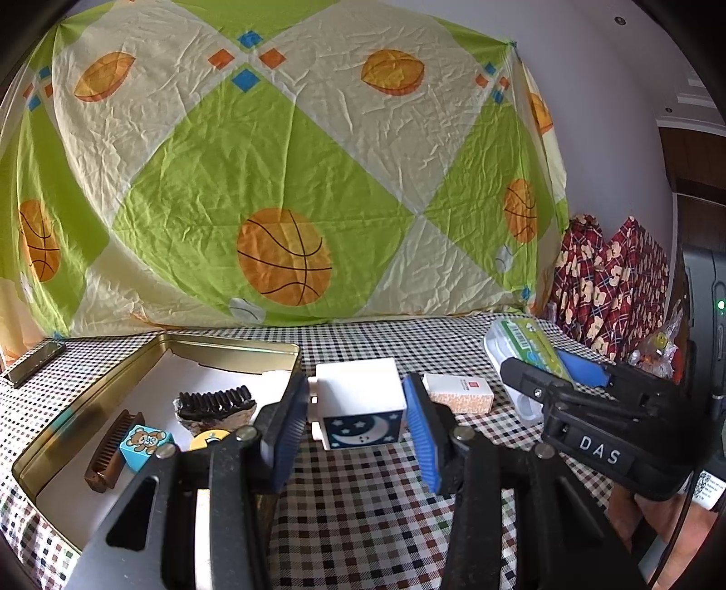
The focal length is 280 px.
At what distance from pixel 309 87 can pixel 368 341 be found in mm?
444

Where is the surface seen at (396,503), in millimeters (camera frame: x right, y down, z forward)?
(31, 142, 167)

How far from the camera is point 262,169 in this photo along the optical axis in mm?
368

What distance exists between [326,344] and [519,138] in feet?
2.193

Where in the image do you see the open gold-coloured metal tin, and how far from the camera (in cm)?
(150,359), 27.3 cm

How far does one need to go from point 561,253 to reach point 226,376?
0.903m

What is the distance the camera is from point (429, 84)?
40.6cm

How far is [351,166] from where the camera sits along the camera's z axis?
414 mm

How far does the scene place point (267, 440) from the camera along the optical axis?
0.072 metres

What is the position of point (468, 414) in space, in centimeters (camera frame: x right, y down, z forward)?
(12.6, 11.4, 27.2)

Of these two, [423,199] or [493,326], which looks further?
[423,199]

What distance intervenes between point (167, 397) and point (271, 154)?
366mm

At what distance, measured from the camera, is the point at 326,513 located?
15.6cm

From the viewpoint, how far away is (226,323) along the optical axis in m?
0.453

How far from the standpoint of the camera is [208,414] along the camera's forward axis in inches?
7.37

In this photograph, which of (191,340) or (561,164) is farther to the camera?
(561,164)

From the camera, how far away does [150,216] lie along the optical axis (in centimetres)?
32.8

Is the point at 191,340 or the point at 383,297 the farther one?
the point at 383,297
